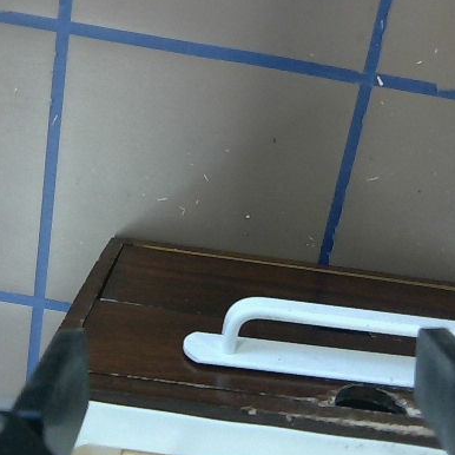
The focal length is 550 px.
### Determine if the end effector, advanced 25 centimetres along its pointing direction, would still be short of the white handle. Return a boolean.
False

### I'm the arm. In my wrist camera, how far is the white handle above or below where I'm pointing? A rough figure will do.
Down: 8 centimetres

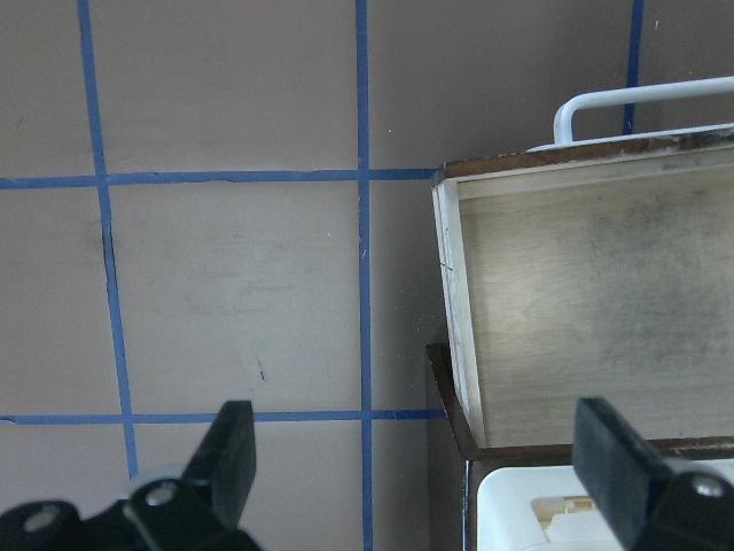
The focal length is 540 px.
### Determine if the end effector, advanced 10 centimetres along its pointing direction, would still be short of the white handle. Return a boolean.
True

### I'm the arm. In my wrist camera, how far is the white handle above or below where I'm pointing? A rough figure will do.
Up: 12 centimetres

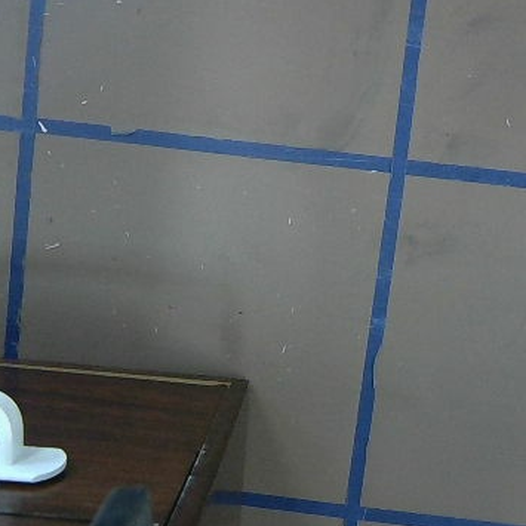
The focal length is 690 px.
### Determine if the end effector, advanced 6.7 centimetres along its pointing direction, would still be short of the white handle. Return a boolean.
True

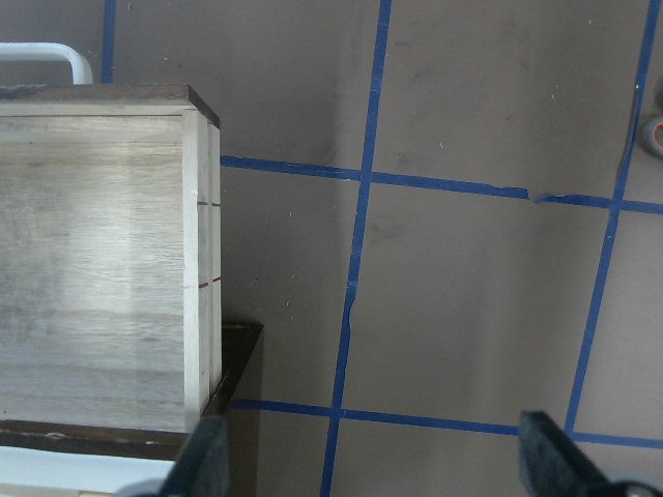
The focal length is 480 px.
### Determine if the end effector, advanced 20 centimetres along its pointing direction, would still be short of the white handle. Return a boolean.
False

